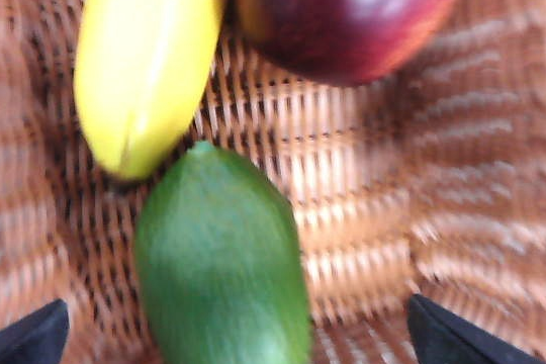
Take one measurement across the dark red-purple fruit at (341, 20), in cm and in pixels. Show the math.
Physical span ~ 5.9 cm
Edge pixels: (239, 20), (443, 20)
Span in pixels = 443 - 239 = 204 px
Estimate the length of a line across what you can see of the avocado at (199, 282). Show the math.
Physical span ~ 4.9 cm
Edge pixels: (142, 292), (301, 266)
Span in pixels = sqrt((301 - 142)**2 + (292 - 266)**2) = 161 px
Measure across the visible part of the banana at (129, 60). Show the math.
Physical span ~ 4.0 cm
Edge pixels: (77, 52), (208, 73)
Span in pixels = sqrt((208 - 77)**2 + (73 - 52)**2) = 133 px
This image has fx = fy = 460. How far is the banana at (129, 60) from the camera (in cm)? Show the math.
Depth = focal length * physical span / span in pixels = 460 * 4.0 / 133 = 13.8 cm
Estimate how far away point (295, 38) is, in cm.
13.0
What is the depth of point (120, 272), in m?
0.182
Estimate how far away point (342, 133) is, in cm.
17.7
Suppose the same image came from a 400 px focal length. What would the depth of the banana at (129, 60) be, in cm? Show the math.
Depth = focal length * physical span / span in pixels = 400 * 4.0 / 133 = 12.0 cm
